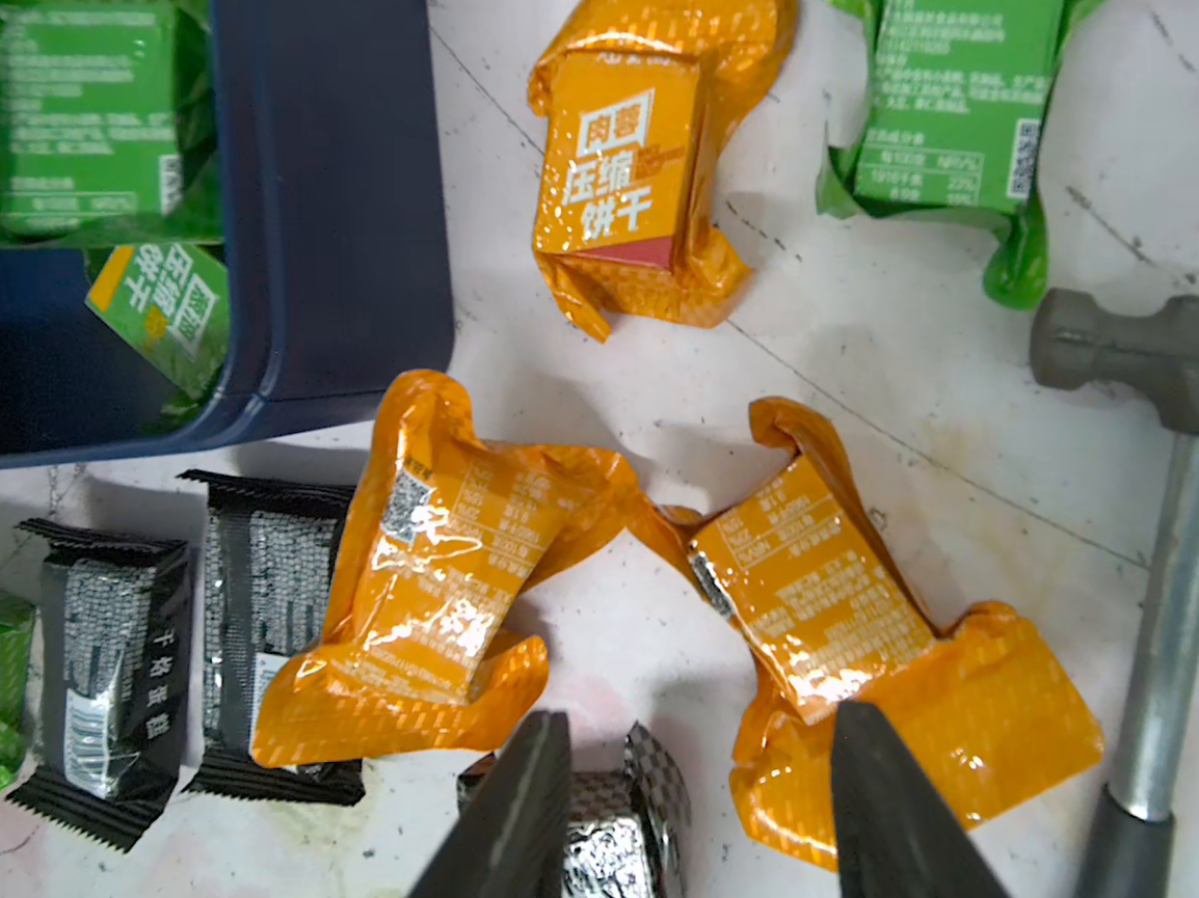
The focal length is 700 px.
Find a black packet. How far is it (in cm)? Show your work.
Pixel: (117, 579)
Endpoints: (93, 836), (106, 534)
Apparent span = sqrt((106 - 93)^2 + (836 - 534)^2) = 302 px
Physical span: about 7.8 cm
Depth = focal length * physical span / apparent span = 700 * 7.8 / 302 = 18.1 cm
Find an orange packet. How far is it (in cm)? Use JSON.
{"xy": [665, 56], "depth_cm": 14.9}
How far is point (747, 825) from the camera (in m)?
0.142
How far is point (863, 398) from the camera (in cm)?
15.2
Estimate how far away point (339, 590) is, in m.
0.149
